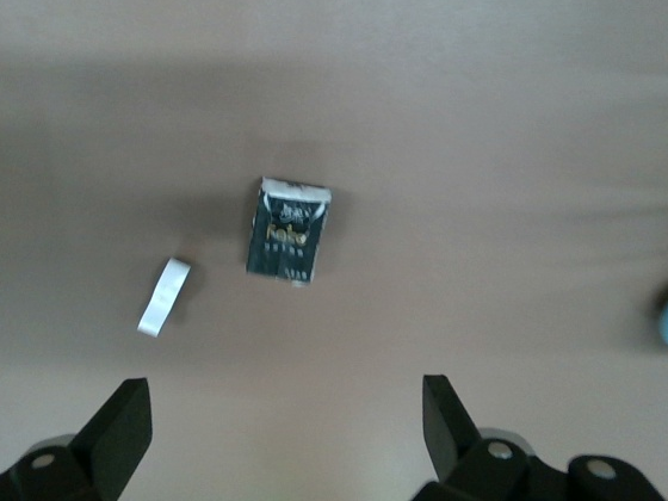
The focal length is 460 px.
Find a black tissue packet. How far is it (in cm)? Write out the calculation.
Position in the image: (292, 209)
Endpoints: (276, 277), (298, 184)
Size in the image = sqrt((298 - 276)**2 + (277 - 184)**2) = 96 px
Actual size ~ 7.4 cm
Distance = focal length * actual size / size in the image = 460 * 7.4 / 96 = 35.5 cm
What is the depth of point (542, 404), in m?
0.435
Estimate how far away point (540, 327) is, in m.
0.403
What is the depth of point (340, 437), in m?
0.453
